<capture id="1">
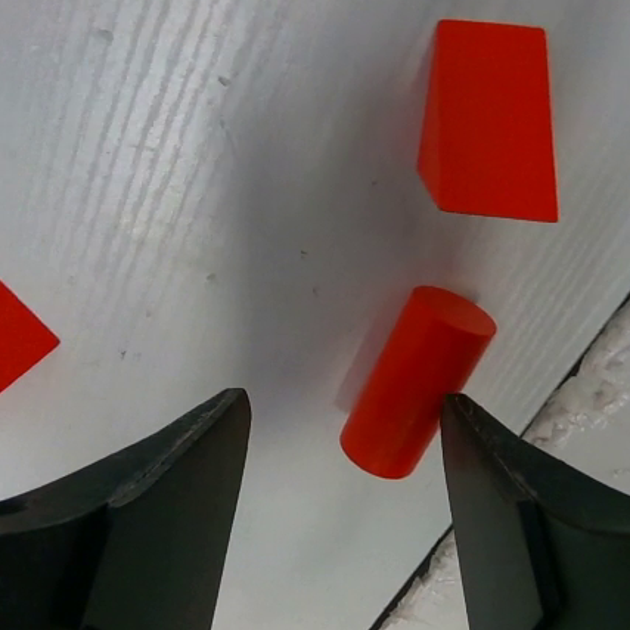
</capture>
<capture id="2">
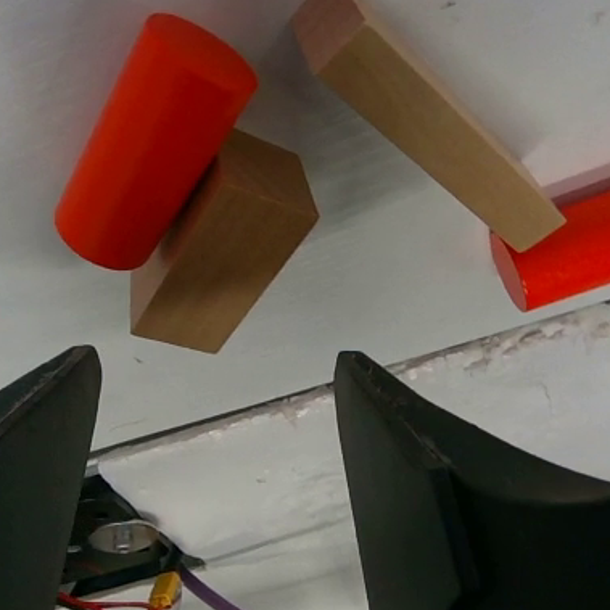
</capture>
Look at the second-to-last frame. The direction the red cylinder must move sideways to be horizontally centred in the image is left.
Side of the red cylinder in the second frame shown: left.
